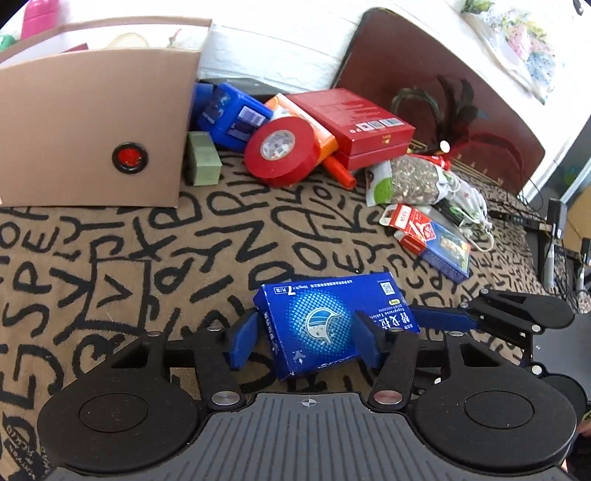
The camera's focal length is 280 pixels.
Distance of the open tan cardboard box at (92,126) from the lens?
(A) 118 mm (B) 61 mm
(A) 118 mm
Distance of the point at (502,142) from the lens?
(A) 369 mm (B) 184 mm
(A) 369 mm
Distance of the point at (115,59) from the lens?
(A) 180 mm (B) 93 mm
(B) 93 mm
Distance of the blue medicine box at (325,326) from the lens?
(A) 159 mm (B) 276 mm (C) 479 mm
(A) 159 mm
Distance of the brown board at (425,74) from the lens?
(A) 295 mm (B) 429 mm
(B) 429 mm
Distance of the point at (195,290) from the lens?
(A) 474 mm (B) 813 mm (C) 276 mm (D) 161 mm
(D) 161 mm
